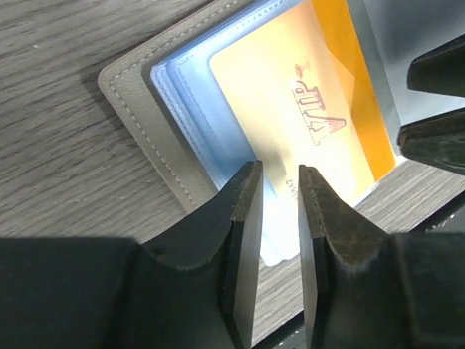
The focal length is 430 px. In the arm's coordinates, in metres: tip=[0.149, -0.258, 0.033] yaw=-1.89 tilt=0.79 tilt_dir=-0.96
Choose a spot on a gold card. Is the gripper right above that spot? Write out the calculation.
Gold card: pixel (290, 72)
Where the gripper would land: (268, 168)
Error right in the picture ≈ 0.009 m
Error up in the picture ≈ 0.034 m
Picture right, in the arm's axes = (cos(yaw), sin(yaw)) = (cos(-1.89), sin(-1.89)) = (-0.314, -0.949)
Picture up, in the arm's axes = (-sin(yaw), cos(yaw)) = (0.949, -0.314)
Move = error right · picture right + error up · picture up = 0.009 · (-0.314, -0.949) + 0.034 · (0.949, -0.314) = (0.029, -0.019) m
Goal = tip + move = (0.149, -0.258) + (0.029, -0.019) = (0.178, -0.277) m
Length of the move = √(0.029² + (-0.019)²) = 0.035 m
Lined up (within 0.02 m)? 0.035 ≥ 0.02, so no
